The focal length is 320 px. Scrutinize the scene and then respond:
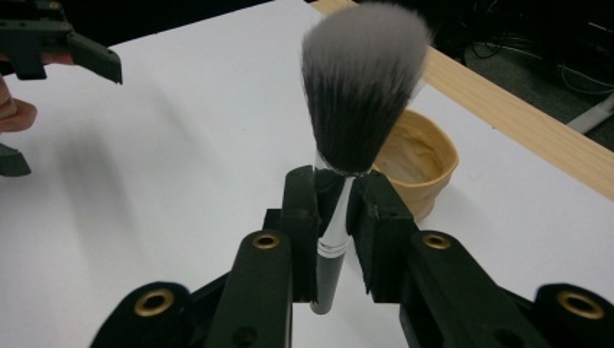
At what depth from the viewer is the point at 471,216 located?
0.905 feet

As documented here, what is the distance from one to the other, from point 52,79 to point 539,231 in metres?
0.560

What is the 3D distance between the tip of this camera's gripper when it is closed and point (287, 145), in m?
0.220

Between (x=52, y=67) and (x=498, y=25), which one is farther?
(x=498, y=25)

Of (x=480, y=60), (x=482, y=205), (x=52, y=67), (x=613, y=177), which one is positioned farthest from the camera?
(x=480, y=60)

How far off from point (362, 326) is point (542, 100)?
1.596 m

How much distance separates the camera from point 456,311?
0.052 metres

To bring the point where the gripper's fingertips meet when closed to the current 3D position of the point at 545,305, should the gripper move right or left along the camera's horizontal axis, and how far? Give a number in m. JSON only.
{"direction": "right", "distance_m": 0.035}

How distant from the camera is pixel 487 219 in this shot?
27.4 centimetres

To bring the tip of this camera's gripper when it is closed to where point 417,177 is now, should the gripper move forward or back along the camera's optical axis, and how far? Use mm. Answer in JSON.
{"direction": "forward", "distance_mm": 155}

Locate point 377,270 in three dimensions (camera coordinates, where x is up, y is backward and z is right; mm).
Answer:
(-24, -79, 18)

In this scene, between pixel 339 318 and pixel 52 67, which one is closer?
pixel 339 318

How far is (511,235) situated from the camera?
0.265m

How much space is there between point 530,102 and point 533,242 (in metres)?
1.419

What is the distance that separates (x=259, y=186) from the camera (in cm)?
29.5

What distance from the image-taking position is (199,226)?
0.268 metres

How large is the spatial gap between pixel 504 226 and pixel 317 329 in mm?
182

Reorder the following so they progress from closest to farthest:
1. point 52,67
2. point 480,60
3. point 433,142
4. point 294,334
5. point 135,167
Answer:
1. point 294,334
2. point 433,142
3. point 135,167
4. point 52,67
5. point 480,60

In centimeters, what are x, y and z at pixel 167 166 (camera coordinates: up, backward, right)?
(0.7, -30.9, -13.7)

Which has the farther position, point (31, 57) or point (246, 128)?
point (246, 128)

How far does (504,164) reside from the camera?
313 mm

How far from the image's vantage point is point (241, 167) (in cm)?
30.9

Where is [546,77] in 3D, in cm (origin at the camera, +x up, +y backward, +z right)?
(45.5, -148.4, 114.2)

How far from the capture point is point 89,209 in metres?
0.278

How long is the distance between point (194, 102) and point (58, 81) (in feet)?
0.596

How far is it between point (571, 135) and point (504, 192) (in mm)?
162

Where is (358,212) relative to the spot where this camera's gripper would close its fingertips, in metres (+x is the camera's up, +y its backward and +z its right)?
(-0.005, 0.022, 0.006)
